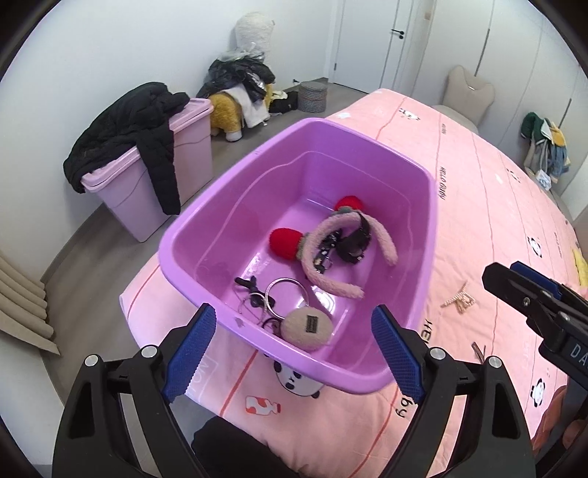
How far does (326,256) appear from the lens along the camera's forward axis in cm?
40.7

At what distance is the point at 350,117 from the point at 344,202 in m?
0.564

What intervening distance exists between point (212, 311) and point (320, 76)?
3.271 metres

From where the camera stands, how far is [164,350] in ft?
0.230

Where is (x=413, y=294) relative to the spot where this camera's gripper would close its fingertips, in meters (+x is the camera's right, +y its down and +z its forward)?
(0.120, 0.014, 0.071)

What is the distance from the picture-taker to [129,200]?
75.4cm

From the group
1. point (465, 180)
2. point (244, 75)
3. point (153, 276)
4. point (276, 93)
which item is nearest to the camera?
point (153, 276)

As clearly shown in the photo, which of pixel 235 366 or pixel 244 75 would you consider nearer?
pixel 235 366

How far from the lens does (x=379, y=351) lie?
195 millimetres

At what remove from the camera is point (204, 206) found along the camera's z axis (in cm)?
22.2

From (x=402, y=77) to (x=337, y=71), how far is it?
0.888 m

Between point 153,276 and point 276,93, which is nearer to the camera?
point 153,276

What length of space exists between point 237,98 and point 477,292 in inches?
60.99

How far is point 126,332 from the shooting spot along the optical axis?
725mm

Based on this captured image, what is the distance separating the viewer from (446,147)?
0.774 m

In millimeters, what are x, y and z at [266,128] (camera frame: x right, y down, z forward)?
(-216, -911, 1570)

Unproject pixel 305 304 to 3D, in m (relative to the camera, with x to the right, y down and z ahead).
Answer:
(0.018, 0.098, 0.369)

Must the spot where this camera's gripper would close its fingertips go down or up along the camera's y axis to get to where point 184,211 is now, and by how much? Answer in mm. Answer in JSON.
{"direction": "up", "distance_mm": 70}

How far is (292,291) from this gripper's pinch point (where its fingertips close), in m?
0.252

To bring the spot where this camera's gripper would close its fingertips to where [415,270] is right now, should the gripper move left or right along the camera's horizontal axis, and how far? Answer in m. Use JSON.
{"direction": "right", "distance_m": 0.137}

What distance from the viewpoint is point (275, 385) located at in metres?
0.290

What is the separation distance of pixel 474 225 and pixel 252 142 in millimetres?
1419

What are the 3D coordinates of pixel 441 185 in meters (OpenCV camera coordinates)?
(0.481, -0.196, 0.606)

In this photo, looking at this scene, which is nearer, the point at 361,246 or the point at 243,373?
the point at 243,373

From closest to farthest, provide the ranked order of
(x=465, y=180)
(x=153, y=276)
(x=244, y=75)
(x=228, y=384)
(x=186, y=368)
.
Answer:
(x=186, y=368), (x=228, y=384), (x=153, y=276), (x=465, y=180), (x=244, y=75)

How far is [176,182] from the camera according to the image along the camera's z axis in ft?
2.875

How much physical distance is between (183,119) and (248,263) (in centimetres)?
81.0
